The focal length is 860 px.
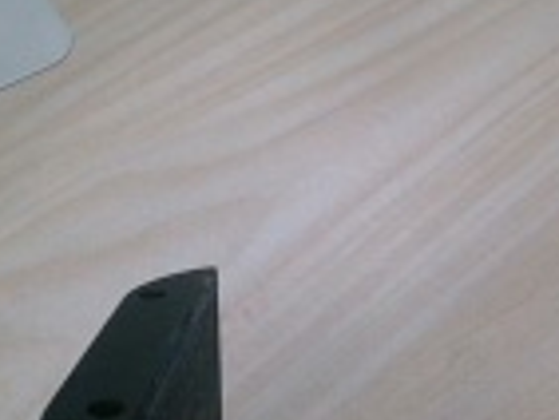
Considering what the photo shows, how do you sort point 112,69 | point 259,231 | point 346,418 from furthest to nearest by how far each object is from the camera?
point 112,69
point 259,231
point 346,418

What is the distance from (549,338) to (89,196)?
0.370 ft

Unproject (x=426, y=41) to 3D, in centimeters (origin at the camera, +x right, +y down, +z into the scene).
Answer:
(4.1, -4.6, 24.1)

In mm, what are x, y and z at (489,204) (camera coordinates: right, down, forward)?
(52, -1, 209)

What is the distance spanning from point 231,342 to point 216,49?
0.088 metres

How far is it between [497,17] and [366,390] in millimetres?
121

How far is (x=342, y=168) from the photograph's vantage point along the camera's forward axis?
215mm

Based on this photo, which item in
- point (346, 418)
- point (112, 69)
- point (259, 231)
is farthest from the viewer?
point (112, 69)

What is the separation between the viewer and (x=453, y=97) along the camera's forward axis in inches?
9.00

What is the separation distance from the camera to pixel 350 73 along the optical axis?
0.234 m

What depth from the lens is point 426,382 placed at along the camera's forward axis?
18.2 centimetres

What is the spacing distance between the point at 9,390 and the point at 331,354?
68 mm

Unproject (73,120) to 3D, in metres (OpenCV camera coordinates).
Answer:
(-0.051, -0.022, 0.224)

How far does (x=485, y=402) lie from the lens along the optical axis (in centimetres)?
18.0

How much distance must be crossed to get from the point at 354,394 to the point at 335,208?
0.159 ft

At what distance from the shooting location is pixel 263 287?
0.196 m

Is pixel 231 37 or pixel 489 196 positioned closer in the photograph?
pixel 489 196

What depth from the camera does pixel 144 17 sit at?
9.67 inches

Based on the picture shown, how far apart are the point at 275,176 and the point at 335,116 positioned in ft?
0.080

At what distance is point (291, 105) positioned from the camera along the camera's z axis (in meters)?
0.227

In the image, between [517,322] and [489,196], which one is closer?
[517,322]

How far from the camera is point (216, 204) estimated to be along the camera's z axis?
0.210 m

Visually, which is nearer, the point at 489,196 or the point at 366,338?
the point at 366,338
